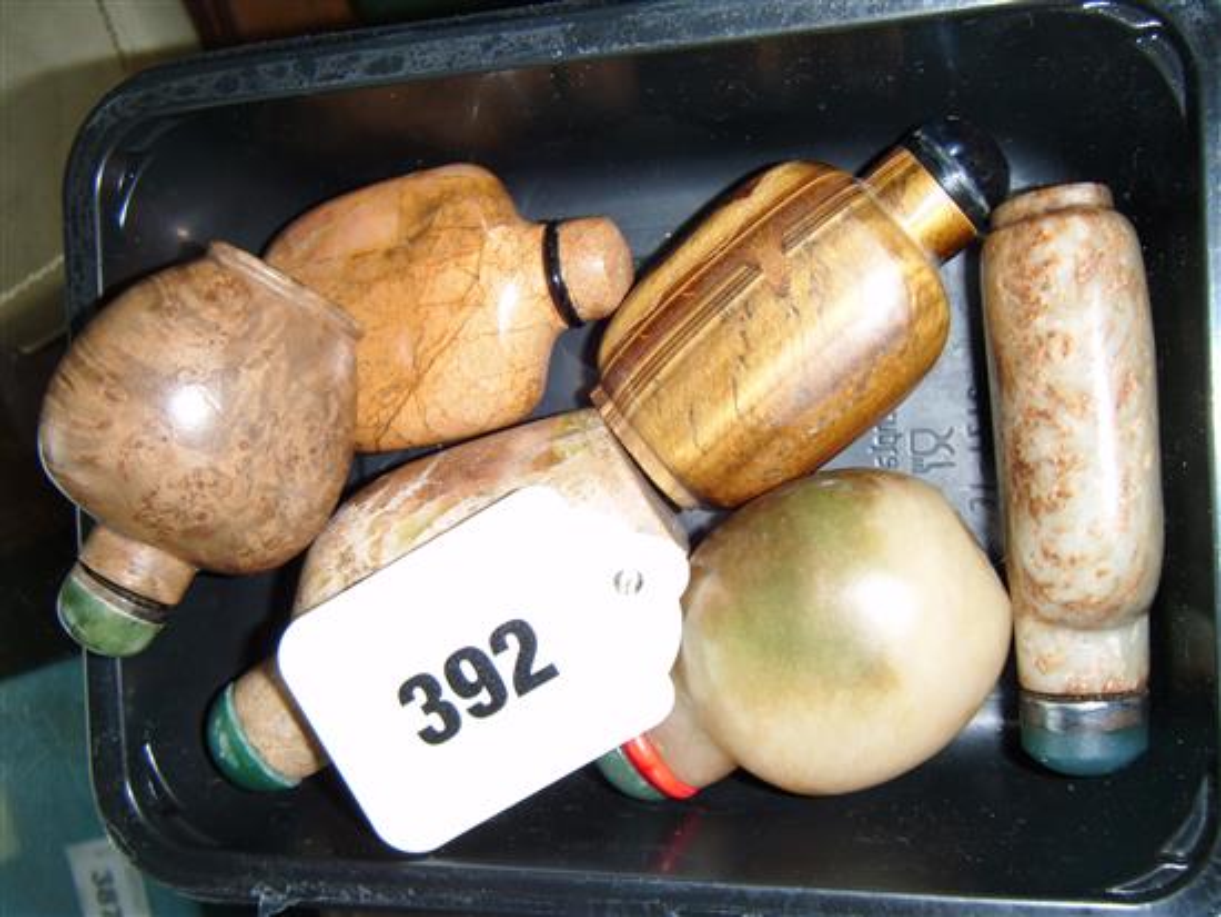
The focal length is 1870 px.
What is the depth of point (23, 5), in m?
0.336
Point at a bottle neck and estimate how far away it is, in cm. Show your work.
Pixel: (920, 205)
Edges: (880, 160), (960, 249)
Size in pixels = sqrt((960 - 880)**2 + (249 - 160)**2) = 120 px
Actual size ~ 1.6 cm
Depth = focal length * actual size / size in pixels = 1870 * 1.6 / 120 = 24.9 cm
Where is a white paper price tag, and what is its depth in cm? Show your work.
Pixel: (489, 664)
Edges: (329, 749), (684, 558)
Size in pixels = sqrt((684 - 329)**2 + (749 - 558)**2) = 403 px
Actual size ~ 5.3 cm
Depth = focal length * actual size / size in pixels = 1870 * 5.3 / 403 = 24.6 cm
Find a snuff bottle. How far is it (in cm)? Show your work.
Pixel: (1075, 467)
Edges: (1062, 187), (1093, 773)
Size in pixels = sqrt((1093 - 1062)**2 + (773 - 187)**2) = 587 px
Actual size ~ 7.7 cm
Depth = focal length * actual size / size in pixels = 1870 * 7.7 / 587 = 24.5 cm
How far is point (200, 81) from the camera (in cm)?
25.8
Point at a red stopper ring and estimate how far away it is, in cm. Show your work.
Pixel: (656, 769)
Edges: (624, 742), (689, 798)
Size in pixels = sqrt((689 - 624)**2 + (798 - 742)**2) = 86 px
Actual size ~ 1.2 cm
Depth = focal length * actual size / size in pixels = 1870 * 1.2 / 86 = 26.1 cm
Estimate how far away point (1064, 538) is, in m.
0.244
